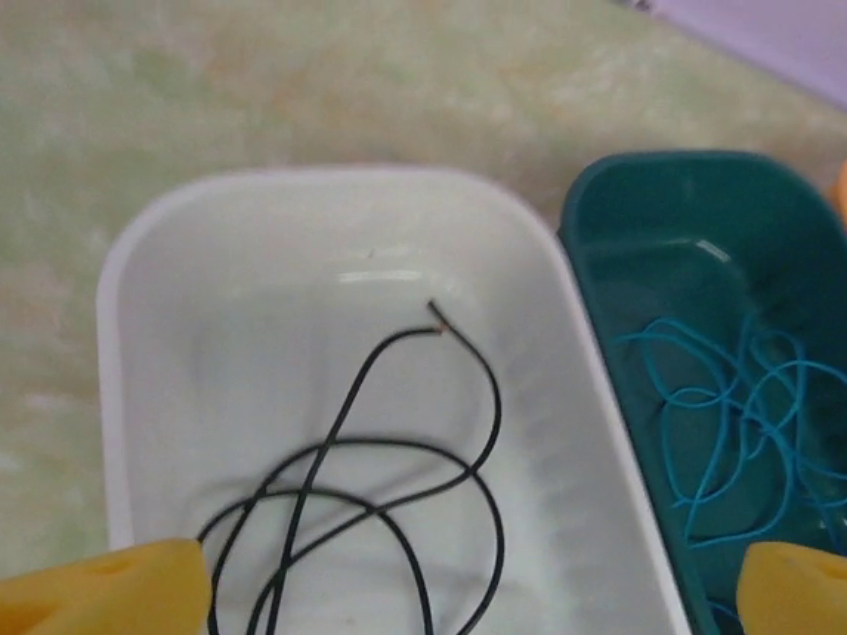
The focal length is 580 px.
If the robot kept only the right half of the image, would the part of the white bin at (250,291) still be visible?
Answer: no
In which direction, right or left, would the white bin at (250,291) travel across the frame if it were brought toward the middle?
Answer: right
